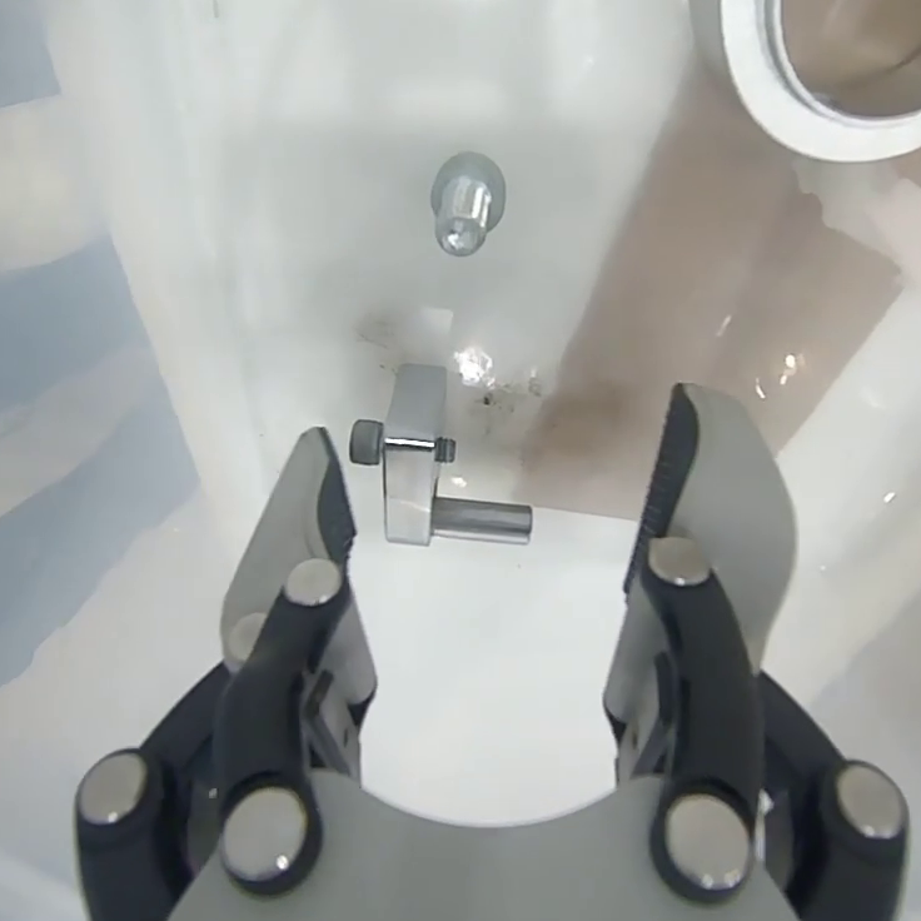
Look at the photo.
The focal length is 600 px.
<question>How far away does the bolt near [469, 205] sit from the point where this was shot, in inches?</question>
<answer>4.1 inches</answer>
<question>Tell me if the bolt near [469, 205] would slide into a 1 inch opening without touching the sides. True or false?</question>
<answer>true</answer>
<question>Depth estimate for the small metal bracket near [417, 492], please. [inches]</question>
<answer>4.6 inches</answer>
